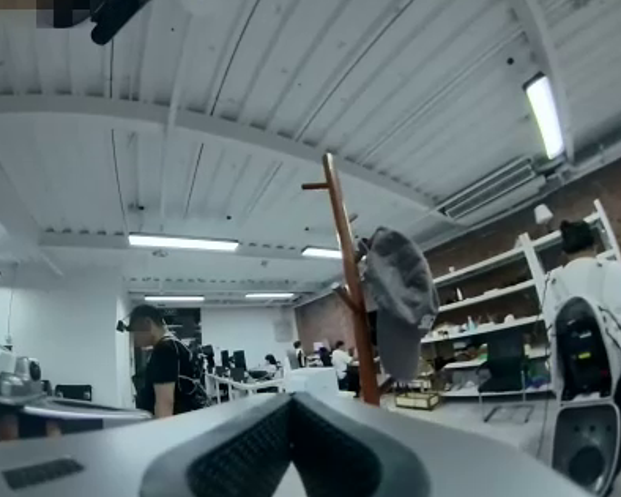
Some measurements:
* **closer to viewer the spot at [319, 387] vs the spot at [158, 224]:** The spot at [319, 387]
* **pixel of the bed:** Not found
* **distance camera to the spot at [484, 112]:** 1.84 m
